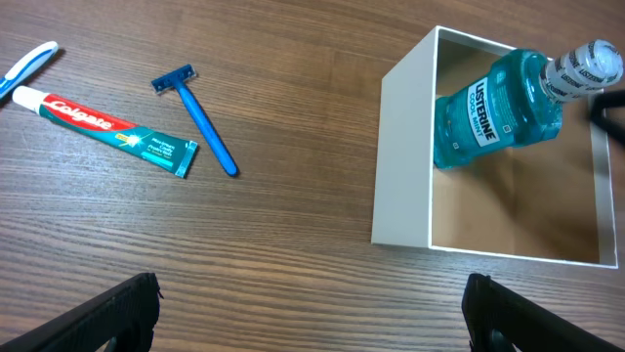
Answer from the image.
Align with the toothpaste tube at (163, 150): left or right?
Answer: left
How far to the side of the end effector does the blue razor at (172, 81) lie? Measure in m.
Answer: left: 0.131
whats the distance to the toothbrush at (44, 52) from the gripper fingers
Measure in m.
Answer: 0.326
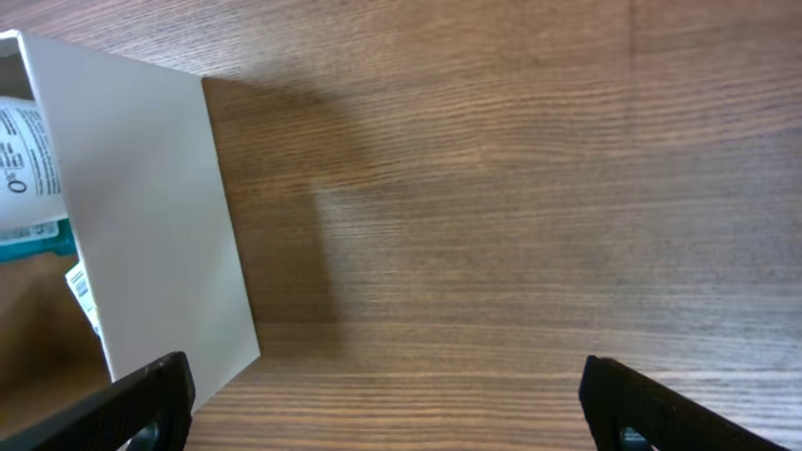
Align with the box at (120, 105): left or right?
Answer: left
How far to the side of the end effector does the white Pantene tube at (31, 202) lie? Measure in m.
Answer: left: 0.150
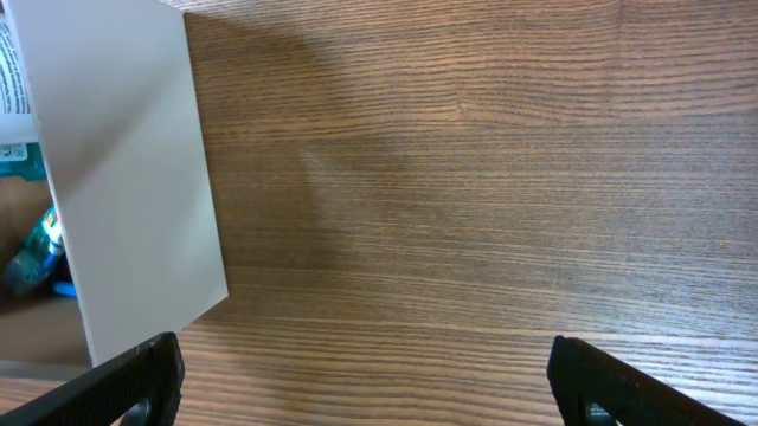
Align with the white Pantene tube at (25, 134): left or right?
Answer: left
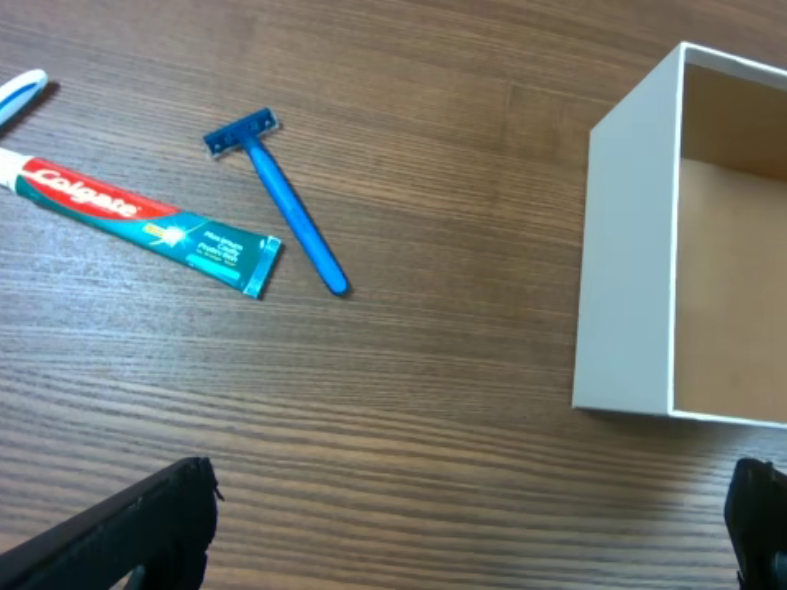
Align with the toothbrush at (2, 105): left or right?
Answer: left
